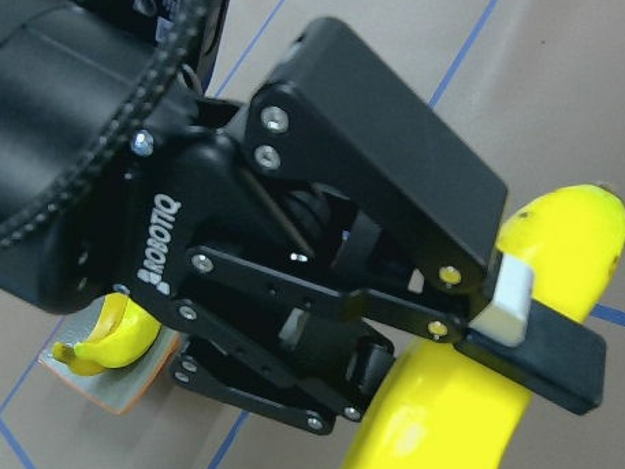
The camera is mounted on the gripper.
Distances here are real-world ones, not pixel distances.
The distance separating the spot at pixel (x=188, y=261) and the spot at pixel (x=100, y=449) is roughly 0.611 m.
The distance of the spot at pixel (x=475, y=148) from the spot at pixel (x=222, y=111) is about 0.489 m.
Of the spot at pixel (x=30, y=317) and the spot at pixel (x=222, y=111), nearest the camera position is the spot at pixel (x=222, y=111).
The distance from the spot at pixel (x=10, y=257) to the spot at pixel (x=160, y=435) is 0.545 m.
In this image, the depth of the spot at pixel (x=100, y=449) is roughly 0.687 m.
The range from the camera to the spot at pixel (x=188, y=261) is 0.157 m.
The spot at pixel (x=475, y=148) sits 0.599 m from the camera.
